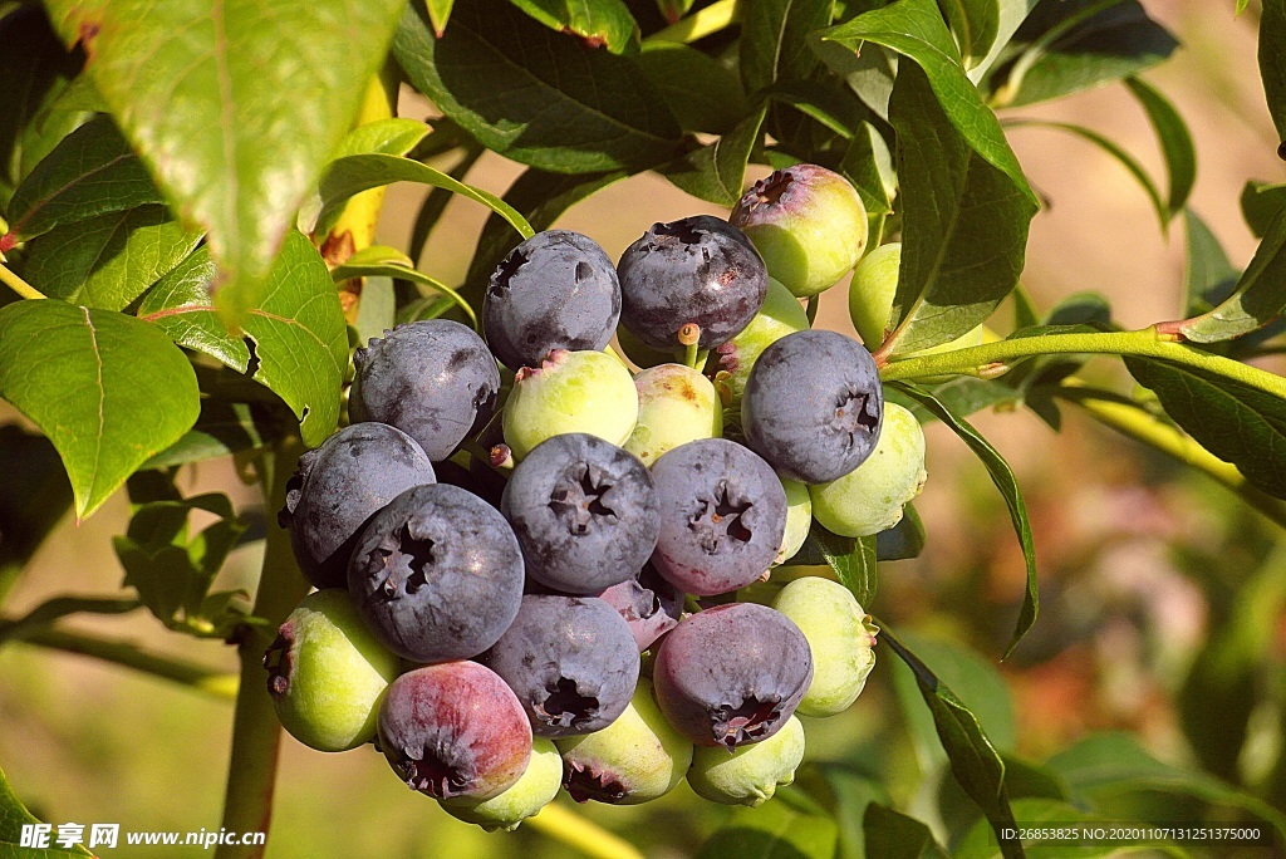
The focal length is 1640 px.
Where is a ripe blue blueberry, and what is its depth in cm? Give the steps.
Position in the image: (437, 574)
Opposite edges: (436, 661), (437, 484)
Apparent size = sqrt((437 - 436)**2 + (661 - 484)**2) = 177 px
Actual size ~ 1.5 cm
Depth = focal length * actual size / apparent size = 1640 * 1.5 / 177 = 13.9 cm
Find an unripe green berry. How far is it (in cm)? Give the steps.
Position in the image: (328, 673)
Opposite edges: (322, 590), (334, 750)
Apparent size = sqrt((334 - 322)**2 + (750 - 590)**2) = 160 px
Actual size ~ 1.4 cm
Depth = focal length * actual size / apparent size = 1640 * 1.4 / 160 = 14.3 cm
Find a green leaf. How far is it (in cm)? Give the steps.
Position in the image: (951, 224)
Opposite edges: (917, 0), (958, 334)
Apparent size = sqrt((958 - 917)**2 + (334 - 0)**2) = 337 px
Actual size ~ 3.4 cm
Depth = focal length * actual size / apparent size = 1640 * 3.4 / 337 = 16.5 cm
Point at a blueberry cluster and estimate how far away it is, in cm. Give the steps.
Position in the image: (599, 520)
Opposite edges: (317, 746), (862, 253)
Apparent size = sqrt((862 - 317)**2 + (746 - 253)**2) = 735 px
Actual size ~ 6.6 cm
Depth = focal length * actual size / apparent size = 1640 * 6.6 / 735 = 14.7 cm
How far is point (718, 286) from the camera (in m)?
0.15
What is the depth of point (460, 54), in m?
0.18
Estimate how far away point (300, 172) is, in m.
0.11
